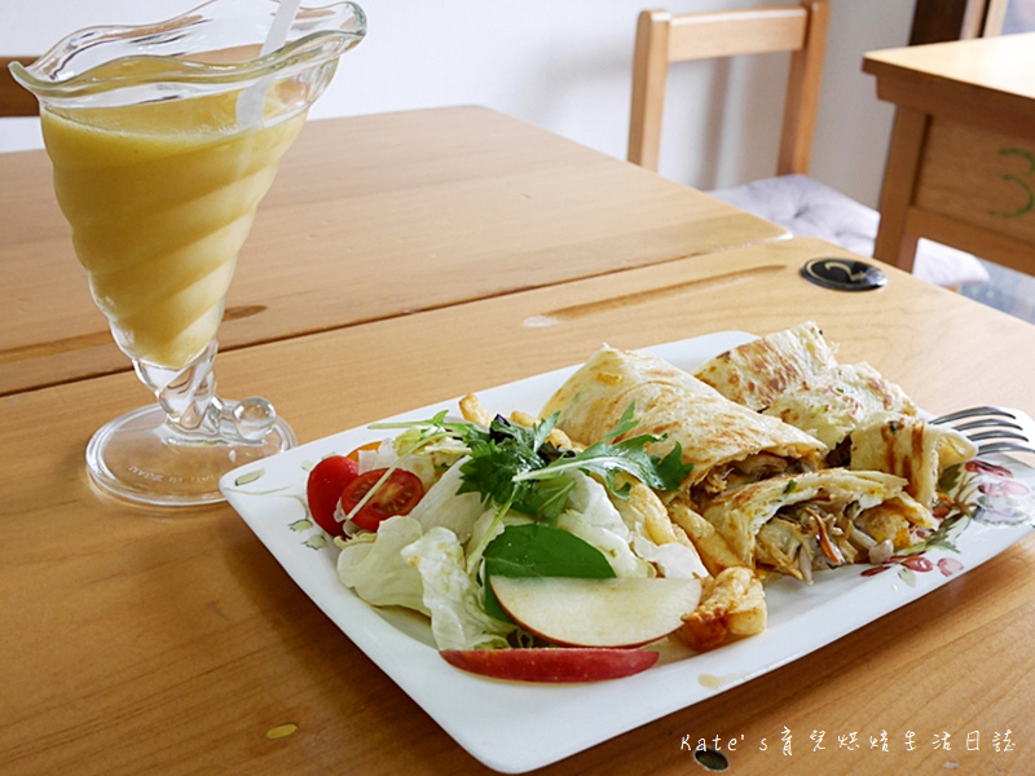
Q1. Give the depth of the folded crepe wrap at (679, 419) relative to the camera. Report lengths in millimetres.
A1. I'd estimate 606 millimetres.

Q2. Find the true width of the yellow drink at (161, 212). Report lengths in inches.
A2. Around 4 inches across.

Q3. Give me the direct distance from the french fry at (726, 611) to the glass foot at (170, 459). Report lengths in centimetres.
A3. I get 24 centimetres.

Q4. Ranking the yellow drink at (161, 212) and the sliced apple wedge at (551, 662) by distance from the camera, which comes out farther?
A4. The farther one is the yellow drink.

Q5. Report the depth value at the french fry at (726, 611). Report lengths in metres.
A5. The camera is 0.51 metres from the french fry at (726, 611).

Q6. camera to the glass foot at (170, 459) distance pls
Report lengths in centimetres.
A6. About 63 centimetres from the camera.

